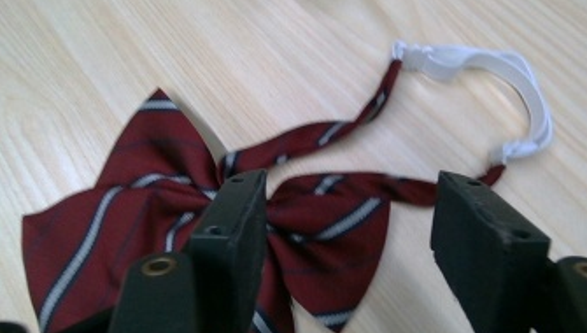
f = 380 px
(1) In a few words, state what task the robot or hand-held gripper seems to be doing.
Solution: Picking up or handling a bow tie
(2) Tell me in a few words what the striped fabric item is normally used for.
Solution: Wearing around the neck
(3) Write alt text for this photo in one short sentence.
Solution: A dark red striped bow tie with a white elastic strap lies on a light wooden surface beneath two black gripper fingers.
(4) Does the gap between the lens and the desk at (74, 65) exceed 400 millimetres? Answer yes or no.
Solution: No
